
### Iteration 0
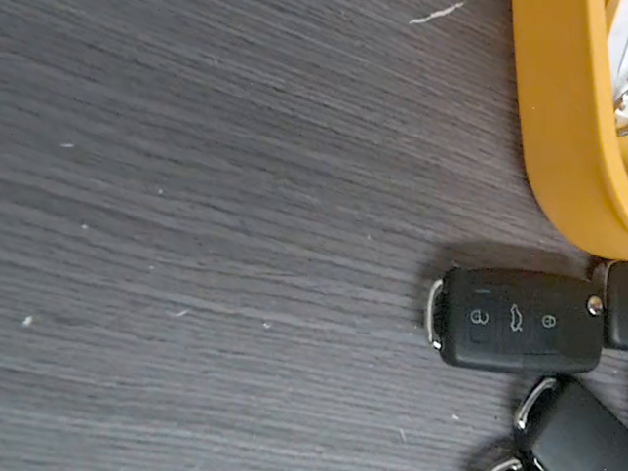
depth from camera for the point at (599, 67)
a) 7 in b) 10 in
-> a) 7 in

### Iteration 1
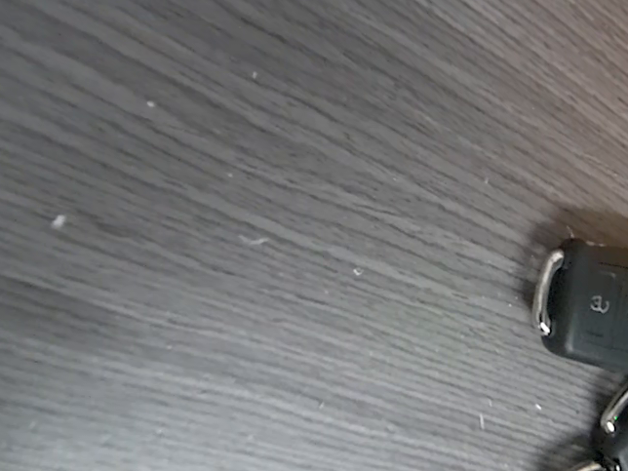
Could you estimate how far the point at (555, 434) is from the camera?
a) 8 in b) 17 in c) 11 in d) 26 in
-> a) 8 in
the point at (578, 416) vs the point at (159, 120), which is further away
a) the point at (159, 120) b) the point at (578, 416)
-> b) the point at (578, 416)
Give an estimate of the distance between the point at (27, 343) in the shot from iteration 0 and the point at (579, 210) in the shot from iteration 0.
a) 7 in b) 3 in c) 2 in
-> a) 7 in
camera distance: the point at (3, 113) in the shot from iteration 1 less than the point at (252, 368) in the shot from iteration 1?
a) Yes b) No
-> a) Yes
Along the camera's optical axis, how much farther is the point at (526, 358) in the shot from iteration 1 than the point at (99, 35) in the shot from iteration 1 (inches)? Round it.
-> 2 in
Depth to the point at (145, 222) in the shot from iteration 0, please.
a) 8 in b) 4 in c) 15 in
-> a) 8 in
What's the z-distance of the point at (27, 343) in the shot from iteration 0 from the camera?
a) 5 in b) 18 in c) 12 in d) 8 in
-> d) 8 in
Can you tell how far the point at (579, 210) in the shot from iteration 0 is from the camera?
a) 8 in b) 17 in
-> a) 8 in
